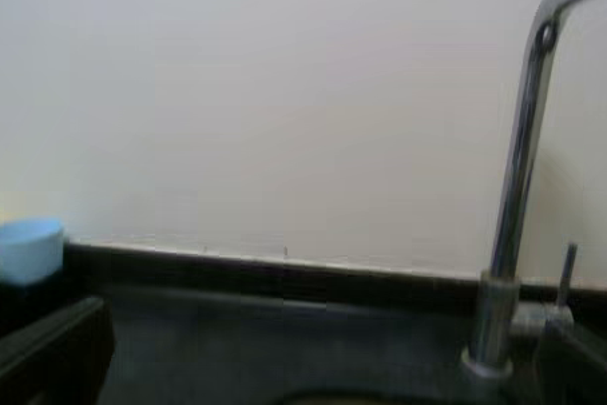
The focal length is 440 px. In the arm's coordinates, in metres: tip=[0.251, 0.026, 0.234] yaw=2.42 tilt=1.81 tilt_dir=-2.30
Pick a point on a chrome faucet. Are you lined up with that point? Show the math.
Chrome faucet: at (516, 202)
Where the gripper would land, going straight down: below the picture
Error right in the picture ≈ 0.167 m
Error up in the picture ≈ 0.284 m
Picture right, in the arm's axes = (cos(yaw), sin(yaw)) = (cos(2.42), sin(2.42)) = (-0.751, 0.661)
Picture up, in the arm's axes = (-sin(yaw), cos(yaw)) = (-0.661, -0.751)
Move = error right × picture right + error up × picture up = 0.167 × (-0.751, 0.661) + 0.284 × (-0.661, -0.751) = (-0.313, -0.103) m
Target = tip + move = (0.251, 0.026) + (-0.313, -0.103) = (-0.062, -0.077) m
Distance to move = √((-0.313)² + (-0.103)²) = 0.330 m
Lined up (within 0.02 m)? 0.330 ≥ 0.02, so no
